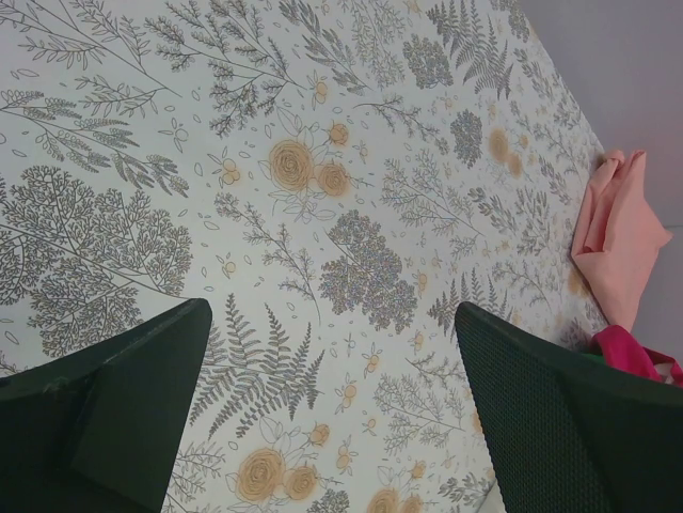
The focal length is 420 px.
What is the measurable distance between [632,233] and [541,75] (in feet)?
0.91

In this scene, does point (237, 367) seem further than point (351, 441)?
No

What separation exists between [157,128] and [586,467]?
0.28m

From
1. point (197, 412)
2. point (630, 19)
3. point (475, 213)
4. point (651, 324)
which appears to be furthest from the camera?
point (651, 324)

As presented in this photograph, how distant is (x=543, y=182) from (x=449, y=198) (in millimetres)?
199

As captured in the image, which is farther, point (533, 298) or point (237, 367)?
point (533, 298)

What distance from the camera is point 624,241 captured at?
0.60 m

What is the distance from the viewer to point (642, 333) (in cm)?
77.3

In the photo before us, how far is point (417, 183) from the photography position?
0.41m

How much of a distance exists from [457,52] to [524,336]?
421mm

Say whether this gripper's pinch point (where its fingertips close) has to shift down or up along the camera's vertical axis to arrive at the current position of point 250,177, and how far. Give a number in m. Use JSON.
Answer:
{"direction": "up", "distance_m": 0.078}

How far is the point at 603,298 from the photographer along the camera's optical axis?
634 mm

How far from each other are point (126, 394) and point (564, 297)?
63.0 centimetres

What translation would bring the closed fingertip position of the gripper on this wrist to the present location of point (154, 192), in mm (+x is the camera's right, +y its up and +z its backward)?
(-112, 61, -115)

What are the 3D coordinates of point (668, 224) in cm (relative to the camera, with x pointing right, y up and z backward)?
(65.7, 6.9, -81.0)

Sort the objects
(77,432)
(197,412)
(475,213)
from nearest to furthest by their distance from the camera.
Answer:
(77,432) → (197,412) → (475,213)

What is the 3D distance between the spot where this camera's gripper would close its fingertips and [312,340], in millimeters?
196

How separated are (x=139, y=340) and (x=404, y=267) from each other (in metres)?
0.32

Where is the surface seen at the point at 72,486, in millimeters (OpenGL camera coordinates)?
(-47, -41, -75)

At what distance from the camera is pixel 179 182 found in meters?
0.27

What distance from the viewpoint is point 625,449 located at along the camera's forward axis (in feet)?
0.20

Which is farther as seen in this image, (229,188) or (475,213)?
(475,213)

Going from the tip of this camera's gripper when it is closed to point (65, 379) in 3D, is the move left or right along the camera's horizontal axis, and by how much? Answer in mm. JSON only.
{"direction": "left", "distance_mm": 49}

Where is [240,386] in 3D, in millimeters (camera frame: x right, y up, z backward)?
(-67, -91, -303)

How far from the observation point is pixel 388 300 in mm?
390

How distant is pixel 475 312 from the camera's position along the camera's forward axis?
131 mm

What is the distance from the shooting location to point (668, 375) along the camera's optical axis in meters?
0.57
